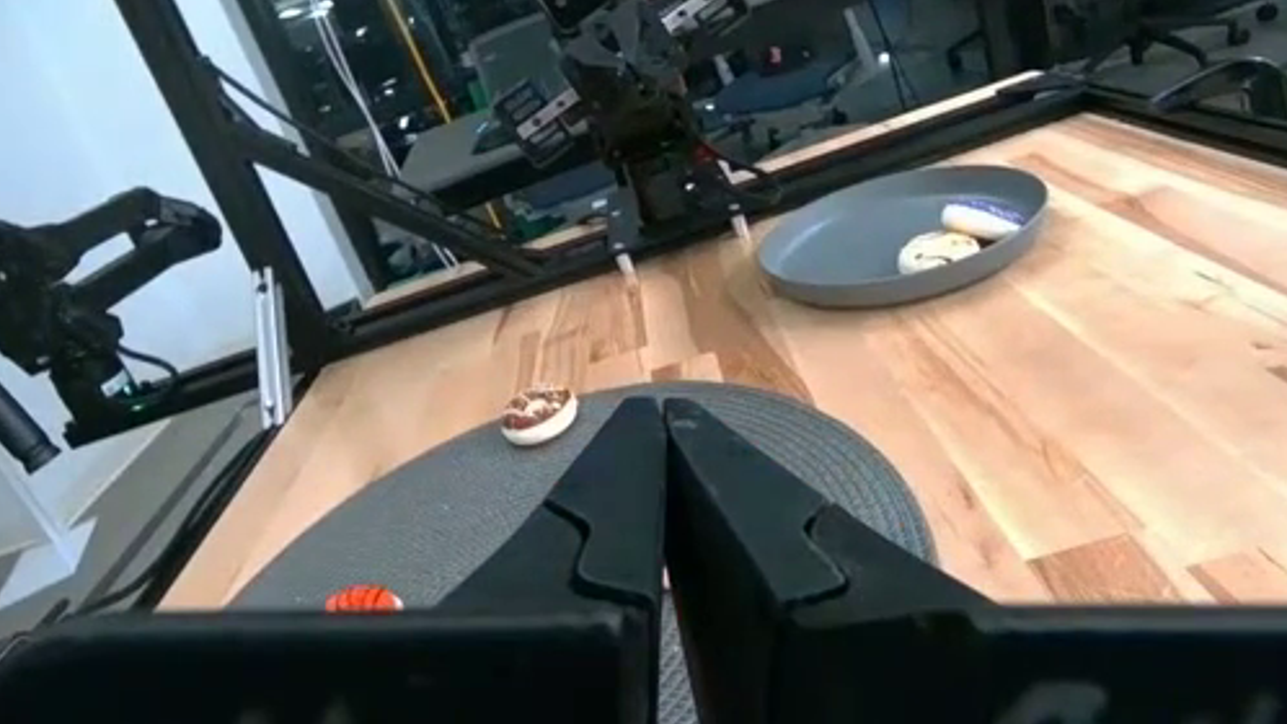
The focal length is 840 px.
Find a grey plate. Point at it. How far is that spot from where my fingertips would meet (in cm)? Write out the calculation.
Where the fingertips would meet: pixel (668, 433), depth: about 10.9 cm
Grey plate: pixel (828, 254), depth: about 61.0 cm
Ahead = object depth - fingertip depth = 61.0 - 10.9 = 50.1 cm
Right of the fingertips: about 16.5 cm
Down from the fingertips: about -4.4 cm
Distance = sqrt(ahead^2 + right^2 + down^2) = sqrt(50.1^2 + 16.5^2 + (-4.4)^2) = 52.9 cm
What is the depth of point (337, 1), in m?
3.716
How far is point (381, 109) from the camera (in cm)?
386.1
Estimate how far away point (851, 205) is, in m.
0.665
